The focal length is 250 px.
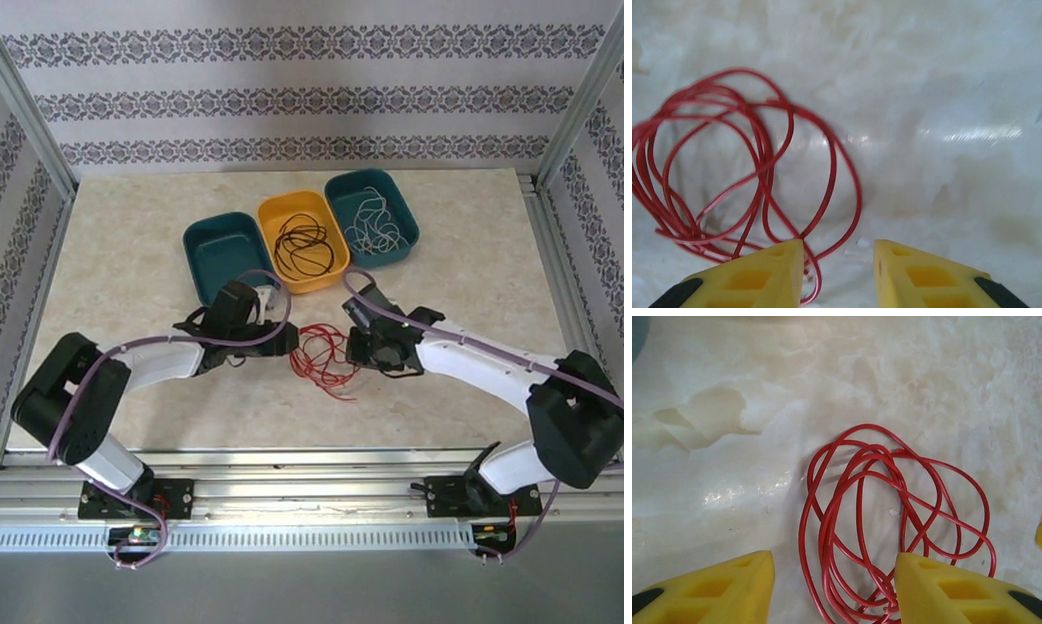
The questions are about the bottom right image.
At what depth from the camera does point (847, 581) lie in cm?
15.1

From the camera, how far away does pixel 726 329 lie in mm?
127

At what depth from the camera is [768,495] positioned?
13.0 cm

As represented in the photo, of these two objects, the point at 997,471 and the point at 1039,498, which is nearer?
the point at 997,471

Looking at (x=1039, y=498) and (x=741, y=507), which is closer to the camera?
(x=741, y=507)

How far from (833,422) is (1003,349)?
0.922ft

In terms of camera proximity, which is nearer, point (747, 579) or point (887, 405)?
point (747, 579)

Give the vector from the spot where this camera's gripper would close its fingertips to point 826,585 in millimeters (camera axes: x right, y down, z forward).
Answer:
(-4, 21, 29)

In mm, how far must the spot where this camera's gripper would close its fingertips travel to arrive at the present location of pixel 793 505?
51

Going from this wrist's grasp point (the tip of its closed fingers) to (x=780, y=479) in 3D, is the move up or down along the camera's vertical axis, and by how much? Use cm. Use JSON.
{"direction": "up", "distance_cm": 3.0}

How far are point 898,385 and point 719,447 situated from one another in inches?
5.48

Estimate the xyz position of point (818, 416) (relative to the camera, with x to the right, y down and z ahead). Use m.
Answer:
(-0.009, -0.033, 0.151)

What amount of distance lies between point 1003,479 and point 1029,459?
78mm

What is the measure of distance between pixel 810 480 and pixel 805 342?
0.084 m

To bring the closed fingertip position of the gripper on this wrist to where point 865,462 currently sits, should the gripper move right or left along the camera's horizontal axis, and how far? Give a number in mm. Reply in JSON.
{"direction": "right", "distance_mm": 21}

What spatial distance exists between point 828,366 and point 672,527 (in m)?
0.124

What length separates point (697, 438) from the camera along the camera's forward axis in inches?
4.53

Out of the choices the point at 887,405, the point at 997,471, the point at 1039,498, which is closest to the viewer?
the point at 887,405

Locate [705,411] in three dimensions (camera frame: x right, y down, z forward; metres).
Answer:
(-0.060, -0.029, 0.118)

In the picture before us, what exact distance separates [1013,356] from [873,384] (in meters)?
0.264

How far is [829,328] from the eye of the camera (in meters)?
0.163

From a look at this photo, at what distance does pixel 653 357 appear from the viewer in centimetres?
10.8

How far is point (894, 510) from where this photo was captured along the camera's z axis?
0.178 meters

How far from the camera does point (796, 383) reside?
0.146 meters

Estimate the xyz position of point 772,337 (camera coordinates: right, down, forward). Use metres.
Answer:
(-0.034, -0.075, 0.140)

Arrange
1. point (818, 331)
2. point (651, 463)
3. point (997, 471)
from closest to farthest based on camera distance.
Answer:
1. point (651, 463)
2. point (818, 331)
3. point (997, 471)

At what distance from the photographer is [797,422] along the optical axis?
0.144 meters
